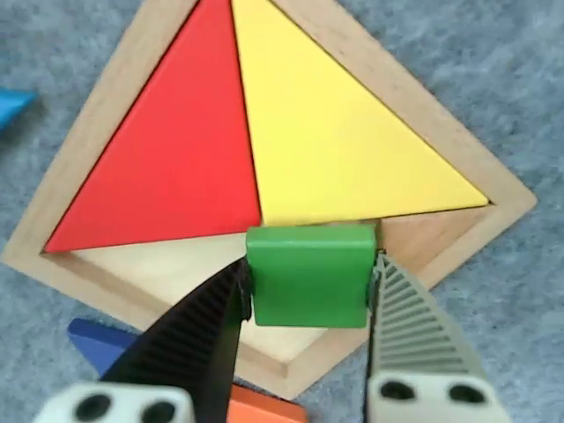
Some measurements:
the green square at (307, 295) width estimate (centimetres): 3.6
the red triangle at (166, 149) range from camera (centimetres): 11.0
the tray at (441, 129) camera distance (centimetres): 10.9
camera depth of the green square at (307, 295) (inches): 4.9
